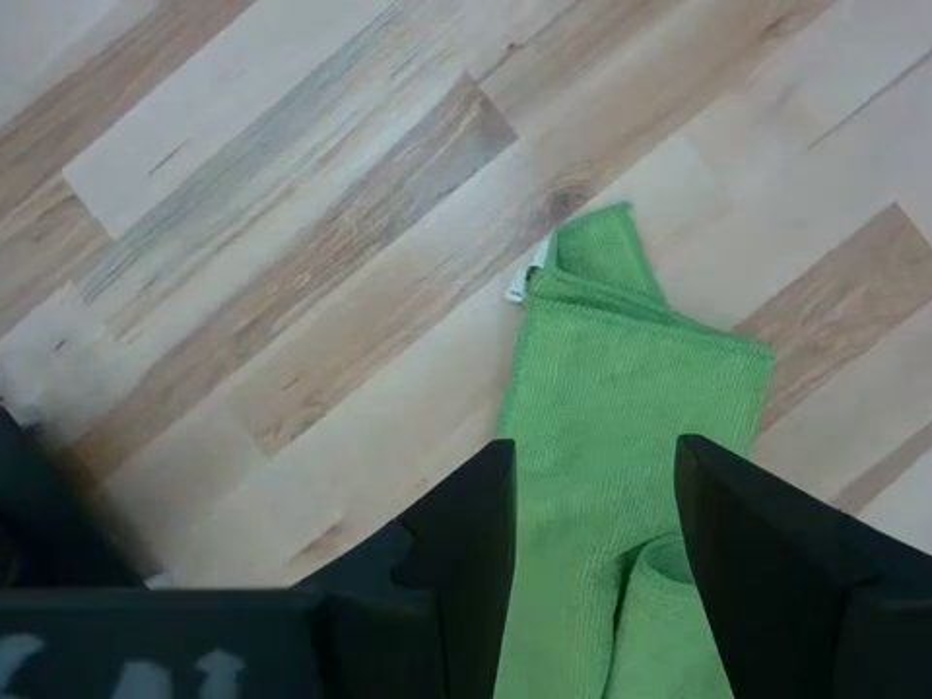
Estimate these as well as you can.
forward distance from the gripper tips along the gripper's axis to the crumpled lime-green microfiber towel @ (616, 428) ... 155 mm
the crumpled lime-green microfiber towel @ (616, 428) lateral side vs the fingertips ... right
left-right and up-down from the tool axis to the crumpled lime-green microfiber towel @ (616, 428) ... 26 mm right, 70 mm down
